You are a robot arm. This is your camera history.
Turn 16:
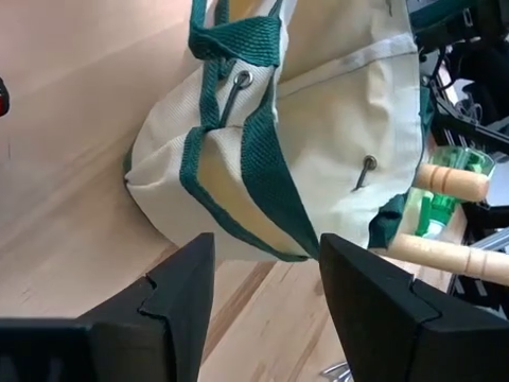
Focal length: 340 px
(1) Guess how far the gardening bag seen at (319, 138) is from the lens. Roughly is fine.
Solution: around 27 centimeters
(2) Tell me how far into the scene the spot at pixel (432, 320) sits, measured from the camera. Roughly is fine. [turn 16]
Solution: around 6 centimeters
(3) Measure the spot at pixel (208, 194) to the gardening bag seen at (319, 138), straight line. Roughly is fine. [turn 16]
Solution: around 14 centimeters
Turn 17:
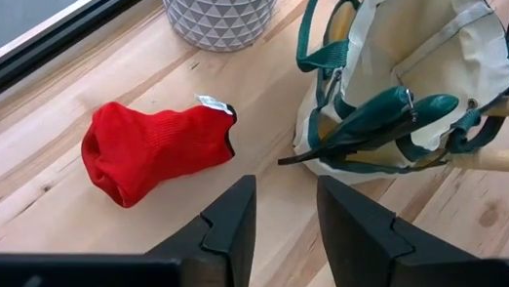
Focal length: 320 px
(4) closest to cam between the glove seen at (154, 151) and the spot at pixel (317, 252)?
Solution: the glove seen at (154, 151)
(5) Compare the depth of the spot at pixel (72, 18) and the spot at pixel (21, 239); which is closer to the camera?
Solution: the spot at pixel (21, 239)
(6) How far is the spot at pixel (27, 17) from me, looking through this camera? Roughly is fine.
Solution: around 128 centimeters
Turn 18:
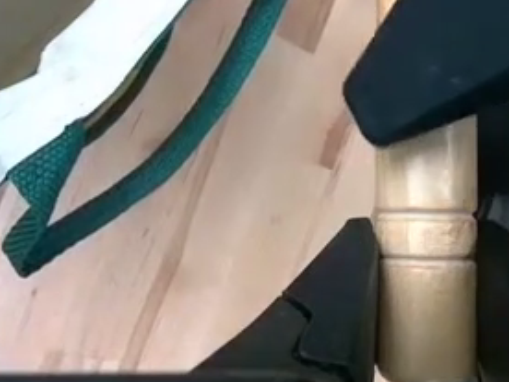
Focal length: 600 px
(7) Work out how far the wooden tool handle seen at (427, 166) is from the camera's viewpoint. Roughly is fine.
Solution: around 9 centimeters
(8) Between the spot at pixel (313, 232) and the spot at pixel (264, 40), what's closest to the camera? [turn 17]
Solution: the spot at pixel (313, 232)
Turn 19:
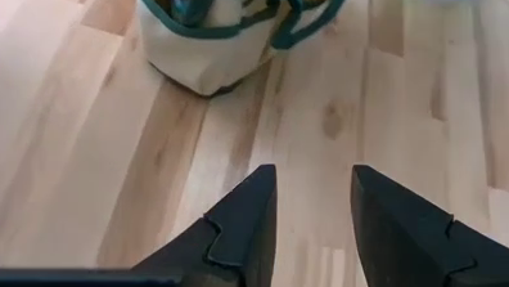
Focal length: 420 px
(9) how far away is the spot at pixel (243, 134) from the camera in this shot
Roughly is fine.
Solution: around 35 centimeters
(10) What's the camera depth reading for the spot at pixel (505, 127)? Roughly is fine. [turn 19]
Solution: around 41 centimeters
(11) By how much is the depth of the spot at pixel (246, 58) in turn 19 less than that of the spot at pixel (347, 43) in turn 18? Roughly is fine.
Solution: 9 centimeters
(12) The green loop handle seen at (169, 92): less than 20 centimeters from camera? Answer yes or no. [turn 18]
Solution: no
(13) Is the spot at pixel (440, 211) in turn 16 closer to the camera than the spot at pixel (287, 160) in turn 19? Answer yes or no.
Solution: no
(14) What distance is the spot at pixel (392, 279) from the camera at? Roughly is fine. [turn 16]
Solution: around 7 centimeters
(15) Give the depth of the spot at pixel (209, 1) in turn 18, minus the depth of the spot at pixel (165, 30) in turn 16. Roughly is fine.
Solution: 7 centimeters
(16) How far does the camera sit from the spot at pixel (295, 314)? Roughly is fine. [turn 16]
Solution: around 33 centimeters
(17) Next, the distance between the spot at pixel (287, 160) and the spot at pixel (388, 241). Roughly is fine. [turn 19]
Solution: around 27 centimeters
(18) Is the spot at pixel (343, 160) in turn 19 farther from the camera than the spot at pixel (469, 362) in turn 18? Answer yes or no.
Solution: yes
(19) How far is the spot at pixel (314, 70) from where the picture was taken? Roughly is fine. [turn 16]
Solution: around 28 centimeters
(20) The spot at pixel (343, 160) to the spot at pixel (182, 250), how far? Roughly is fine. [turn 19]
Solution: around 30 centimeters
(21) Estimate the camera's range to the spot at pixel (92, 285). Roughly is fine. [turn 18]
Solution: around 35 centimeters
